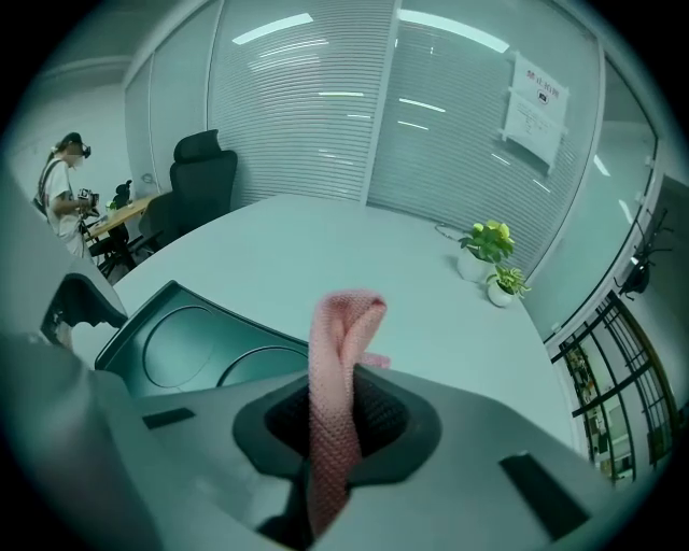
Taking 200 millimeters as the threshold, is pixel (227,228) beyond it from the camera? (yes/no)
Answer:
yes
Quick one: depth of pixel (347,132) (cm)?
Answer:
55.3 centimeters
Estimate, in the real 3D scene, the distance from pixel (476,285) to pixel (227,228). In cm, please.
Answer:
68.1 centimeters
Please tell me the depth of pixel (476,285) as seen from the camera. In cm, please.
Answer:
33.0 centimeters
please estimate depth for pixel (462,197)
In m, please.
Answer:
0.584 meters
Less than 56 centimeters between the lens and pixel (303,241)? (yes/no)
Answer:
yes
